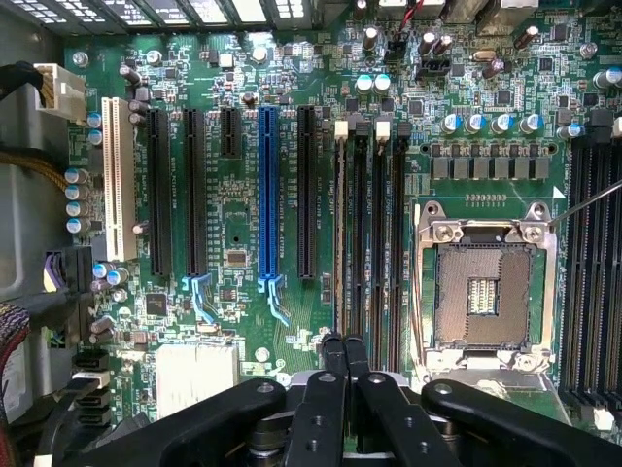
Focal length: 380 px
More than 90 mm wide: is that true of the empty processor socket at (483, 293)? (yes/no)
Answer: no
